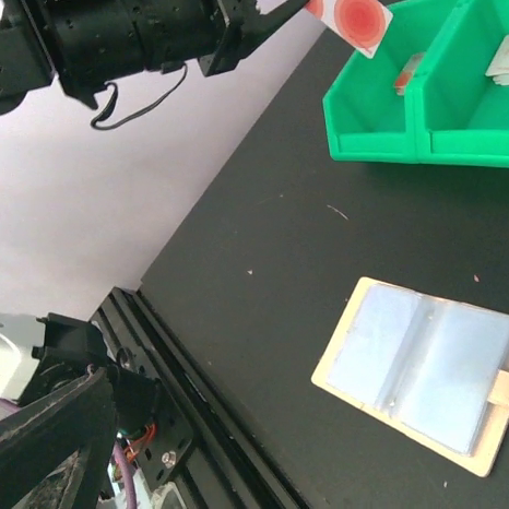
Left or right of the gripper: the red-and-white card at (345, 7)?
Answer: right
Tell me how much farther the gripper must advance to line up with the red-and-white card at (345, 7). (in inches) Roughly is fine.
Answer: About 14 in along the axis.
